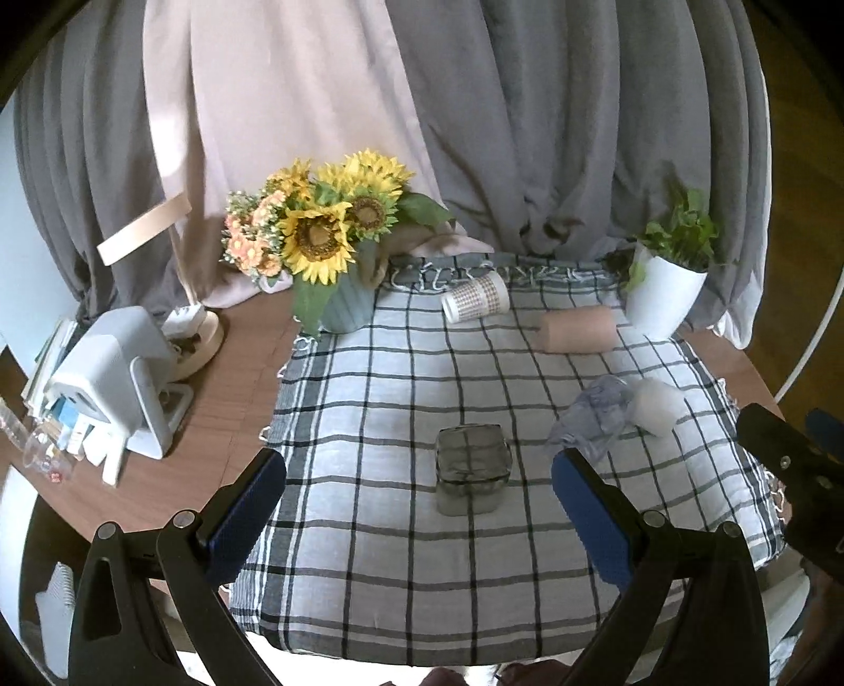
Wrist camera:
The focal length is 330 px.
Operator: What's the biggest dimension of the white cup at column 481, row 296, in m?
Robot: 0.105 meters
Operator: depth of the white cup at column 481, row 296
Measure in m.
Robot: 0.483 meters
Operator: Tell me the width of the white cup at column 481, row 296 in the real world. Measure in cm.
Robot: 5.9 centimeters
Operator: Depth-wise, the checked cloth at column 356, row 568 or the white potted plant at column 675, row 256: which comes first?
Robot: The checked cloth
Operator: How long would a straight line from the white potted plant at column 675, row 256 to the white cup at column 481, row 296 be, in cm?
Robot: 35.2 centimeters
